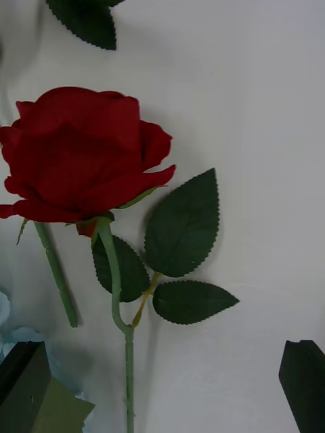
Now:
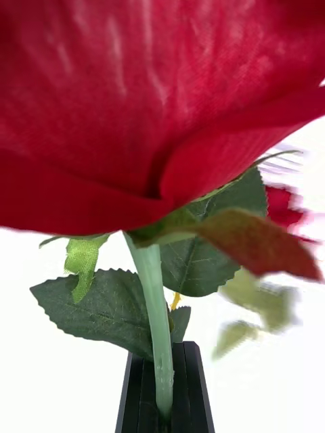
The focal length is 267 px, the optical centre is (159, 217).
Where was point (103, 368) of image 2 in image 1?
out of view
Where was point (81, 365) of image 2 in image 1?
out of view
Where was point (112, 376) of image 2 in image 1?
out of view
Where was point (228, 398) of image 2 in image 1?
out of view
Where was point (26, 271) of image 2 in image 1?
out of view
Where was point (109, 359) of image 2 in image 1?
out of view
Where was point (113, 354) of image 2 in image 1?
out of view
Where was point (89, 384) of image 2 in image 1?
out of view
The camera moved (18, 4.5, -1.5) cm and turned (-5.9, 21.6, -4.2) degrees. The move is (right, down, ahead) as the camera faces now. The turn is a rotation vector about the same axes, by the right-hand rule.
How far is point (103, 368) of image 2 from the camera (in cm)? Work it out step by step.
Match in image 1: out of view, so can't triangulate
Estimated depth: about 29.1 cm
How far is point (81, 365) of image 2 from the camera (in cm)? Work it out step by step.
Match in image 1: out of view, so can't triangulate
Estimated depth: about 28.3 cm
